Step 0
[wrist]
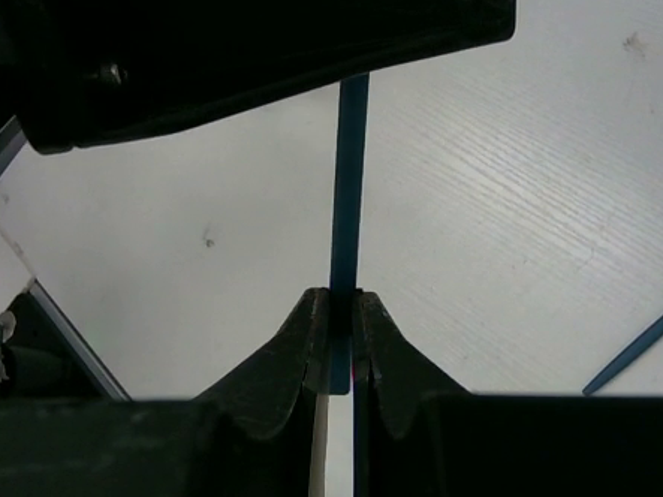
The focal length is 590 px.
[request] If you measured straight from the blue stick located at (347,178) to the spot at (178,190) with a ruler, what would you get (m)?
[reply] 0.423m
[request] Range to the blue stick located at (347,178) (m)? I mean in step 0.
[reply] 0.130m
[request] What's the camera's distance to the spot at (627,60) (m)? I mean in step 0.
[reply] 0.396m
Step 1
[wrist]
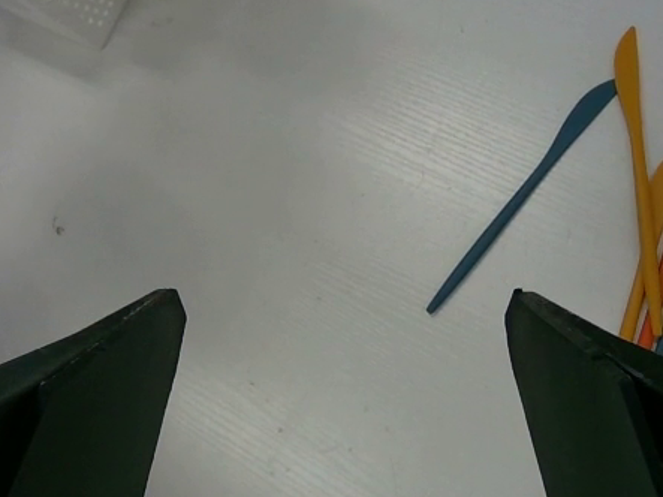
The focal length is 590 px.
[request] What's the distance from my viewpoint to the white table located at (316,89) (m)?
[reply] 0.420m
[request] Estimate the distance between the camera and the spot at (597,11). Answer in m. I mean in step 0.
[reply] 0.414m
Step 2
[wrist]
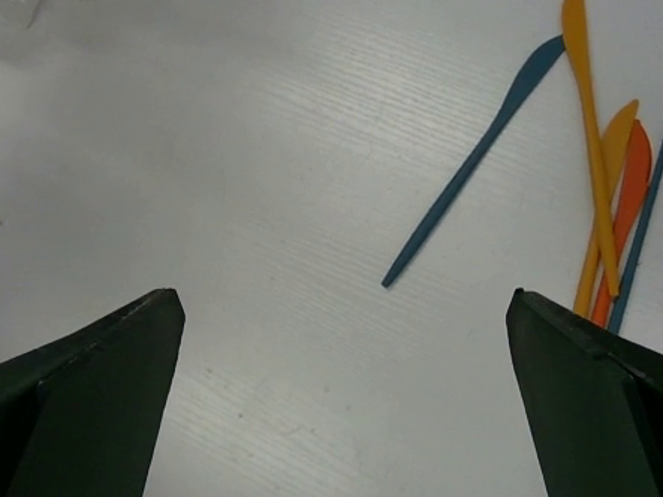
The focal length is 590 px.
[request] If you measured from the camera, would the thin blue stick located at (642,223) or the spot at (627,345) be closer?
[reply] the spot at (627,345)
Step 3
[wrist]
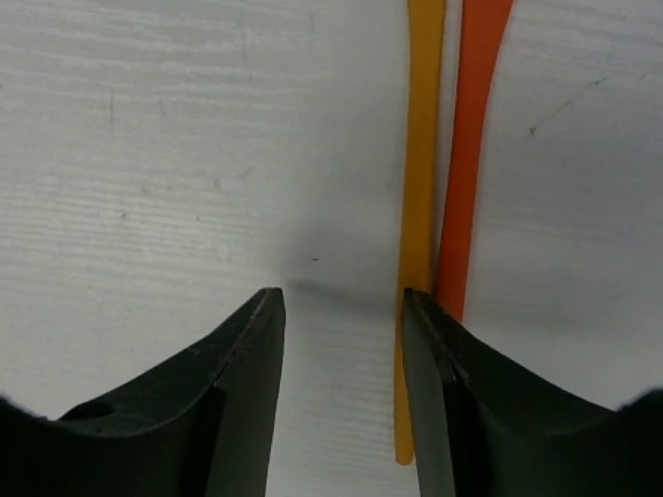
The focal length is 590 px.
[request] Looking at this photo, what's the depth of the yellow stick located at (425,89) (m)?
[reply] 0.134m
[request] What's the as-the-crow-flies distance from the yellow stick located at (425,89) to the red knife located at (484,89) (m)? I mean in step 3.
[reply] 0.013m
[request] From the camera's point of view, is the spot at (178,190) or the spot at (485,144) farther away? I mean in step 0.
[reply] the spot at (178,190)
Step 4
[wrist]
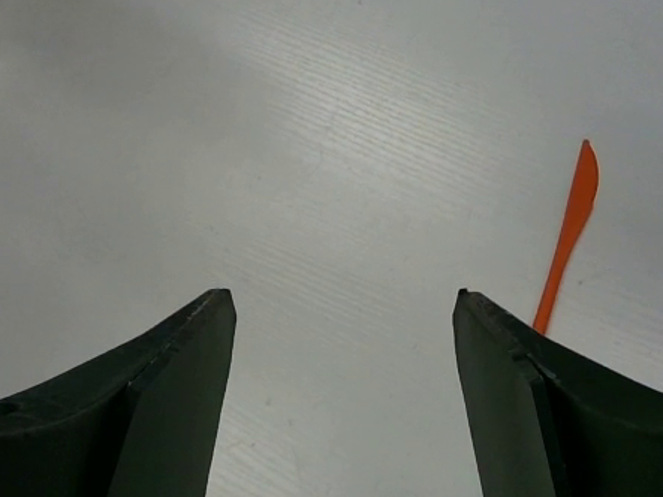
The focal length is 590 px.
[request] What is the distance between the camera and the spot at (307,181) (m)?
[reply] 0.365m
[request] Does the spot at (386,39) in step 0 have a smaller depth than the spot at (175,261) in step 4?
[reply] yes
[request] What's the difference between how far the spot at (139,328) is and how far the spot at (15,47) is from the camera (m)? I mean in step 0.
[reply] 0.421m
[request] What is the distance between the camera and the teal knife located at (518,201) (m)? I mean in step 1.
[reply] 0.357m
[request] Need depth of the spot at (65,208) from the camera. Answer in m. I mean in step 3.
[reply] 0.153m
